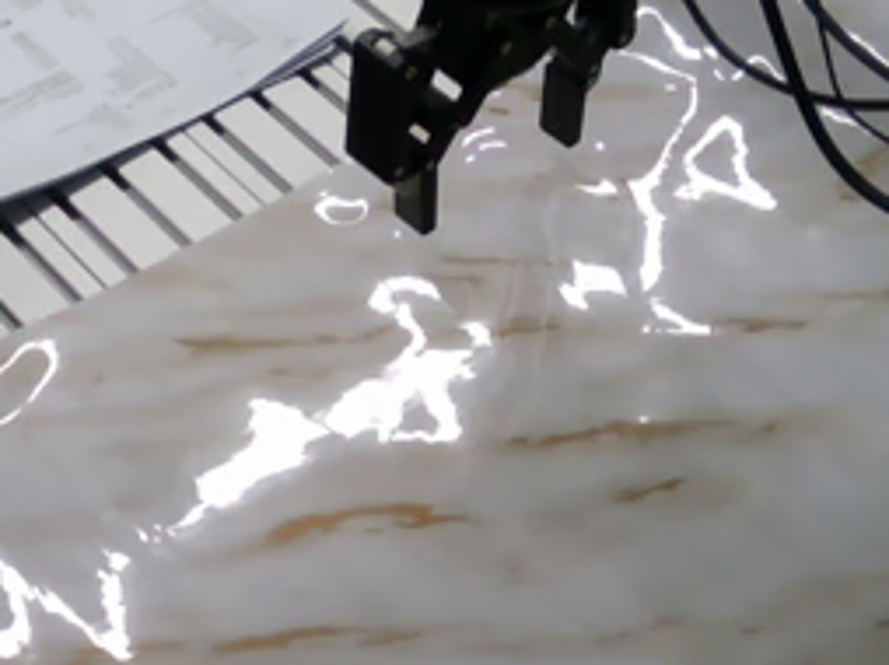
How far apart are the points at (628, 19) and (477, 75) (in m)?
0.10
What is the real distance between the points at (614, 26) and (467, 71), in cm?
9.2
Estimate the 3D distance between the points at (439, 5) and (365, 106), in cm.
5.0
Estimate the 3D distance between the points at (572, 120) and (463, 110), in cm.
9.2
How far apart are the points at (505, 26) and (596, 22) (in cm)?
8.4
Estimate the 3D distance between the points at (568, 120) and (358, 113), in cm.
12.6
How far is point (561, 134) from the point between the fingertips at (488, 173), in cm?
4.4
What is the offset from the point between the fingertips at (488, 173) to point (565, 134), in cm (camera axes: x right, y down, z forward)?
3.7, -2.1, 1.3
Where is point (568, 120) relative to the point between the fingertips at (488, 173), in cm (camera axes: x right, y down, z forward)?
3.8, -2.5, 0.5
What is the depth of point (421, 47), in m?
0.65
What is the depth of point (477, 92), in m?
0.67
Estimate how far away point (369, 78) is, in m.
0.66
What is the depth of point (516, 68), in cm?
69.2
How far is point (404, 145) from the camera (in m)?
0.67
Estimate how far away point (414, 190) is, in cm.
70.4
